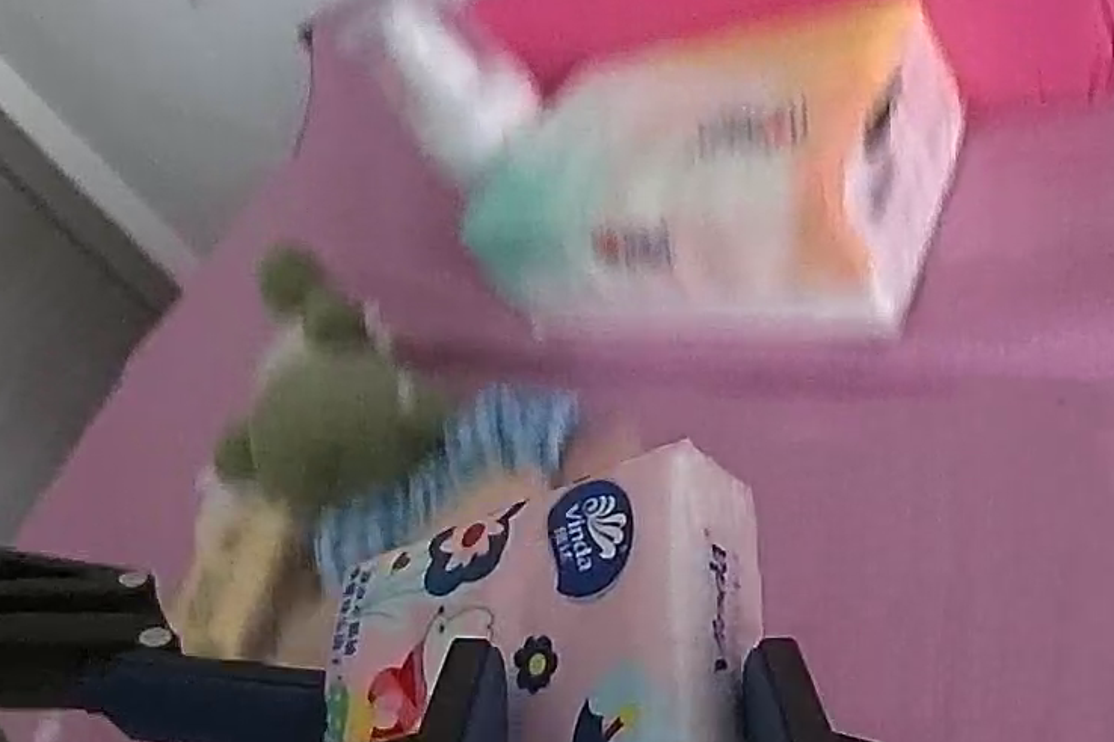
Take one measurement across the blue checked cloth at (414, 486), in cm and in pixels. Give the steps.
Real size ≈ 8.4 cm
Edges: (311, 542), (577, 400)
Apparent size = √((577 - 311)² + (542 - 400)²) = 302 px
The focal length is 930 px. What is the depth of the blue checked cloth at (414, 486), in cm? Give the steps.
Distance from the camera = focal length · real size / apparent size = 930 · 8.4 / 302 = 25.9 cm
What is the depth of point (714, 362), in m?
0.25
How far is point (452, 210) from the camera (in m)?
0.42
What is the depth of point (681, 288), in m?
0.25
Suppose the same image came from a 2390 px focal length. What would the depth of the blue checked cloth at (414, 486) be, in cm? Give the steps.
Distance from the camera = focal length · real size / apparent size = 2390 · 8.4 / 302 = 66.5 cm
